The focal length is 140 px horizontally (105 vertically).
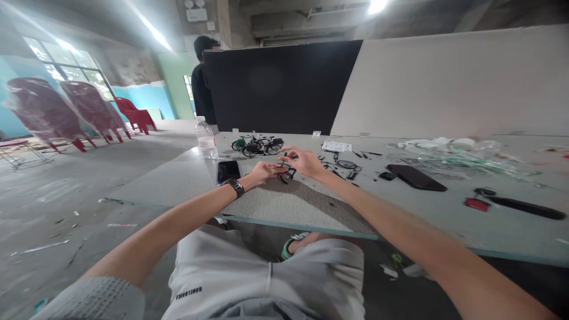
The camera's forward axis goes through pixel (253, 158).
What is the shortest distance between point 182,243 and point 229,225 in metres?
0.621

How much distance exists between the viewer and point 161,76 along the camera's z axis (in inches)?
180.83

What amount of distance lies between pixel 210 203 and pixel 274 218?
0.478 feet

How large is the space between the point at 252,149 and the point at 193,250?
0.474 m

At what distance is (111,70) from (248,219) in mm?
6966

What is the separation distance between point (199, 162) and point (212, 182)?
0.620 ft

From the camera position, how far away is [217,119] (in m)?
0.998

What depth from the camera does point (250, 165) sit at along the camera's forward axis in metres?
0.537

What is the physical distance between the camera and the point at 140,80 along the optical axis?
15.783 feet

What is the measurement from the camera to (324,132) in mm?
924

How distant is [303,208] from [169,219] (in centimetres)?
28.1

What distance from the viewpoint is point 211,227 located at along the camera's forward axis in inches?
21.37

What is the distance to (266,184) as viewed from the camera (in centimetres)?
41.1

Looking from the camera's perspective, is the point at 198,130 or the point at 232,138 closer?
the point at 198,130

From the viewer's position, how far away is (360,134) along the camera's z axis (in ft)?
2.919

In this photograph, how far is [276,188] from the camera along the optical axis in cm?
39.6

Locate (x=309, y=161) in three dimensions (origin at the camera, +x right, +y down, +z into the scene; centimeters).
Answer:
(13.8, 1.1, 34.3)

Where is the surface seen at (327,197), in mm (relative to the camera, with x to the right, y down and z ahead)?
(193, 140, 361)

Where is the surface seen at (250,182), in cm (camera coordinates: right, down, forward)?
(-0.8, 8.9, 36.9)
